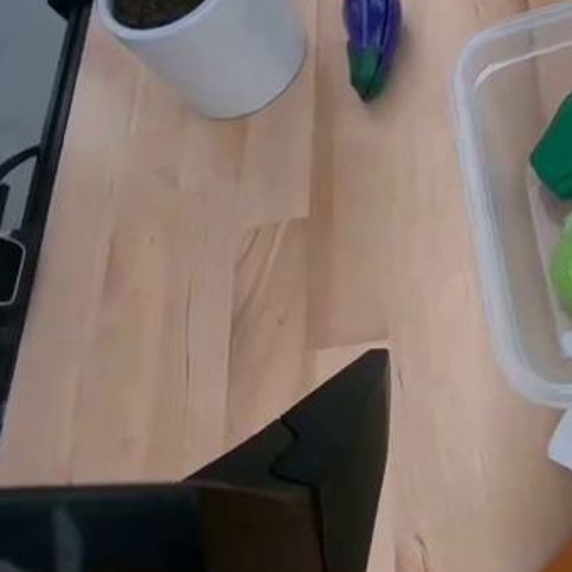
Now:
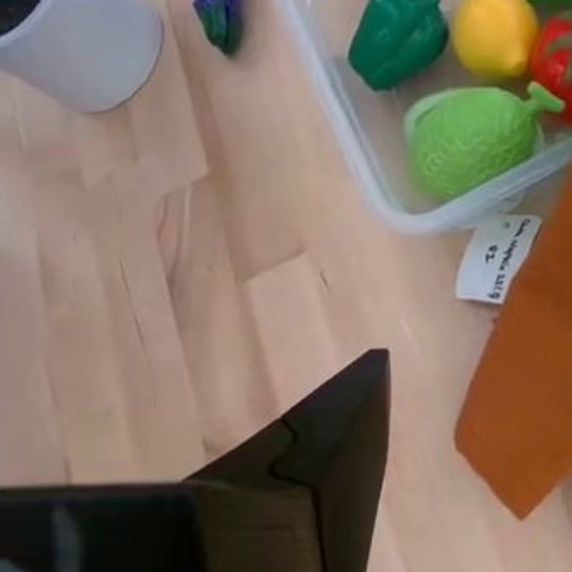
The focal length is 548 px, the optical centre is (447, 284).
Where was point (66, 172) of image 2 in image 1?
[164, 169]
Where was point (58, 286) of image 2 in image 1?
[119, 286]
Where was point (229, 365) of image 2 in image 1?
hidden
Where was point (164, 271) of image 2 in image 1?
[231, 308]
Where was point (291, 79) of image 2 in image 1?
[424, 146]
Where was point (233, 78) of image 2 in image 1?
[363, 127]
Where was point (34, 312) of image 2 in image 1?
[87, 305]
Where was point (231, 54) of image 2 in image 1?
[368, 102]
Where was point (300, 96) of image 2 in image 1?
[428, 167]
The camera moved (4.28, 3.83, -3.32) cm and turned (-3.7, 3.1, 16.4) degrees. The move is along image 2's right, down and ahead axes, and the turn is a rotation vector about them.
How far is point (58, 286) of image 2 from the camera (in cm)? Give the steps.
Match in image 1: (119, 286)
Lens distortion: small
Corrected for the turn = (119, 286) rotated by (3.7, -3.1, -16.4) degrees = (88, 350)
Parallax in y = 350 - 286 = 64 px
Pixels from centre = 350 - 284 = 66 px
Depth = (focal length * move down - pixels from centre * move ahead) / parallax = (548 * 3.83 - 66 * (-3.32)) / 64 = (2098.84 - (-219.12)) / 64 = 2317.96 / 64 = 36.2 cm
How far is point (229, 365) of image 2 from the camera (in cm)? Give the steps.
Match in image 1: hidden, so can't triangulate
Estimated depth ≈ 31.1 cm
